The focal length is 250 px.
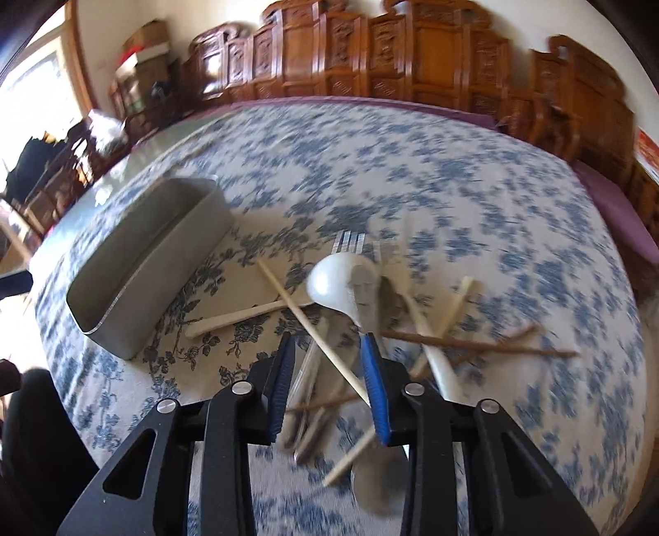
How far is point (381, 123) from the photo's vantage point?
1.448ft

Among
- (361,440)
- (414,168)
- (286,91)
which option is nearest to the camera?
(361,440)

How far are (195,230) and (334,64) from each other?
1.285 metres

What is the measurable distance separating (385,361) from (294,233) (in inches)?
7.29

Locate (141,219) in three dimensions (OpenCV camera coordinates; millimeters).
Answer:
(-240, -76, 255)

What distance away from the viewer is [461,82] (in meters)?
0.772

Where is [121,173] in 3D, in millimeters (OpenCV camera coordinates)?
(-621, -315, 524)

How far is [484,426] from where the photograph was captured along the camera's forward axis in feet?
0.177

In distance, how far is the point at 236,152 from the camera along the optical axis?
414 millimetres

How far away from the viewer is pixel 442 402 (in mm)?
68

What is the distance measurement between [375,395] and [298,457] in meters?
0.093

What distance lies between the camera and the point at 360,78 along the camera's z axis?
0.959 meters

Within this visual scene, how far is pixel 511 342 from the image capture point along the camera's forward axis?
16.0 cm

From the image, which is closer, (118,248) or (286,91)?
(118,248)

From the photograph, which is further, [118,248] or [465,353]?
[118,248]

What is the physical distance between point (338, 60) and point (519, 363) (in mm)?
1408

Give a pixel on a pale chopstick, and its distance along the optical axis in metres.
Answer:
(320, 341), 0.172 metres

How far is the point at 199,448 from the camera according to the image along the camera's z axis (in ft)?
0.438
